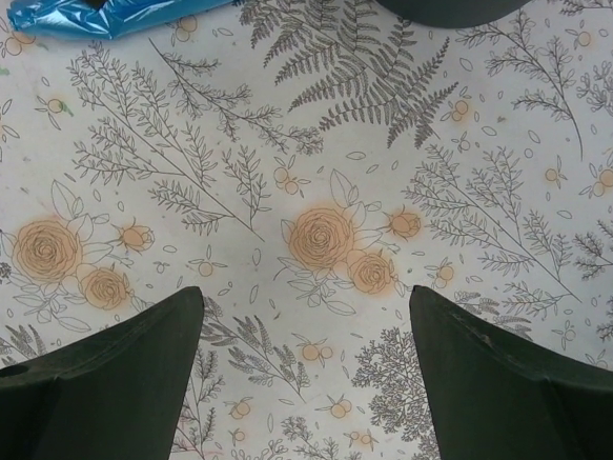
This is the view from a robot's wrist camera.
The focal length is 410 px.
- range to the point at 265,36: 25.5cm
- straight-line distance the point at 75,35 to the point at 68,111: 4.3cm
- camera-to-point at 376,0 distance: 25.7cm
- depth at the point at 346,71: 26.1cm
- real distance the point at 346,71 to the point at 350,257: 11.8cm
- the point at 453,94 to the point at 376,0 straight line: 7.5cm
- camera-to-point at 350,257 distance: 27.3cm
